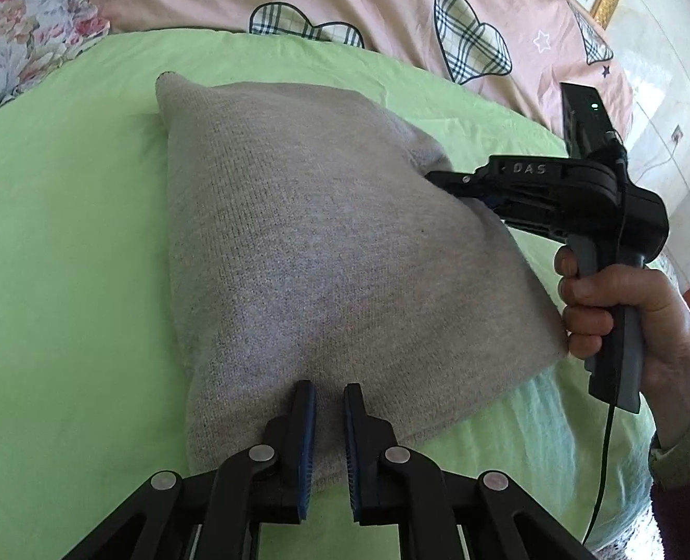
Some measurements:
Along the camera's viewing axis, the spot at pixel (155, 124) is 216 millimeters out.
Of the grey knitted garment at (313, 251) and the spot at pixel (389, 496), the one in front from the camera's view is the spot at pixel (389, 496).
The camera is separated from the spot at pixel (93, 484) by 72 millimeters.
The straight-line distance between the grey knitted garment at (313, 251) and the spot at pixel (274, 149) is 56 millimeters.
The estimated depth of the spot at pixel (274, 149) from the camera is 139 millimeters.
